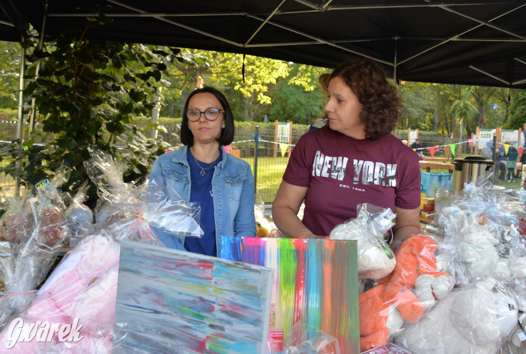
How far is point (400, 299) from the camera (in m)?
1.02
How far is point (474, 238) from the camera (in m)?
1.18
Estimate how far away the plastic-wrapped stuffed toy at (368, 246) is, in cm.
109.4
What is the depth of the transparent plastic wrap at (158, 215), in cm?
136.4
